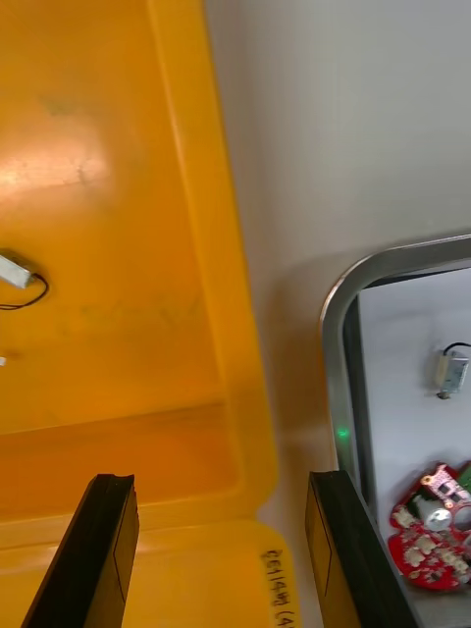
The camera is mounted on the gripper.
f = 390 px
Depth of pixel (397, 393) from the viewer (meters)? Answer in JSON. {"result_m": 0.223}
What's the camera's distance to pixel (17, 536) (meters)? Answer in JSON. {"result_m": 0.172}
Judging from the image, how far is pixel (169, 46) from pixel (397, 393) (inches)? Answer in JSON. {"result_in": 8.1}
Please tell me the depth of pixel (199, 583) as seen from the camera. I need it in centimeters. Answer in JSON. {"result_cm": 26.8}
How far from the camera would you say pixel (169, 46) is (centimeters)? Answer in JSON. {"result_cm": 11.6}
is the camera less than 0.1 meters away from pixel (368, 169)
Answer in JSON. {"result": false}
